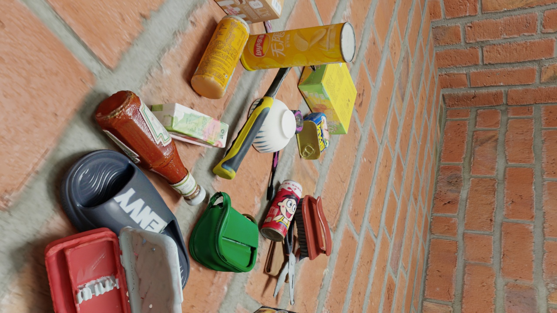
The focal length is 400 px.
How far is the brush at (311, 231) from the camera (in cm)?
91.5
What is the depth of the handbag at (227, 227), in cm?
70.0
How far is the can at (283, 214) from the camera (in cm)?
87.2
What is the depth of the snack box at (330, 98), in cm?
107.3
